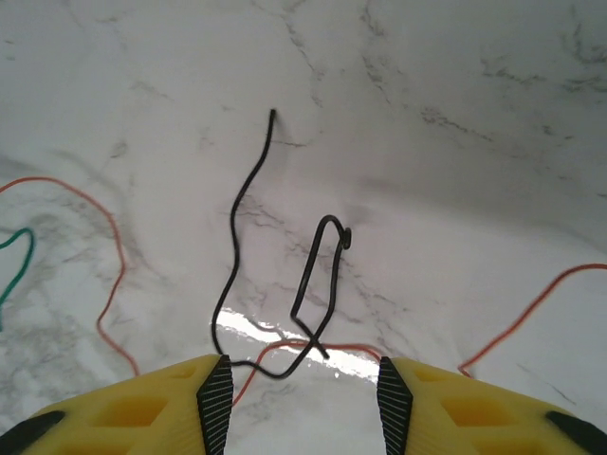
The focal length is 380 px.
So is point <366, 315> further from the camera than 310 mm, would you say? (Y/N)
N
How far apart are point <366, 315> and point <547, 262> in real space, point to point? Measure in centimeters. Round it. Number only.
8
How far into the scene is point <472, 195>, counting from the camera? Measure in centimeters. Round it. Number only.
16
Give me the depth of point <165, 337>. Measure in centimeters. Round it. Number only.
22
